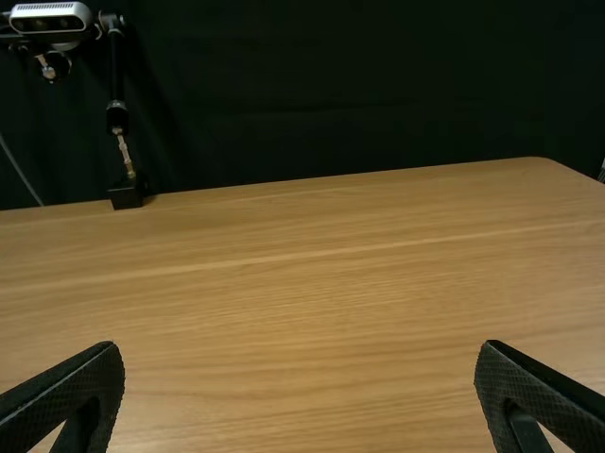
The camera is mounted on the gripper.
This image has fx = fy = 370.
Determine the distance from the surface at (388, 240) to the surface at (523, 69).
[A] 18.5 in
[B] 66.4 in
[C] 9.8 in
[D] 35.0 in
A
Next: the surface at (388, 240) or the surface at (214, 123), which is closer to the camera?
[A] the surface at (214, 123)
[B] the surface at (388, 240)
B
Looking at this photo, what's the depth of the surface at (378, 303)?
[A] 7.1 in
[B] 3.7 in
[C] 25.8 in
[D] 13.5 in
D
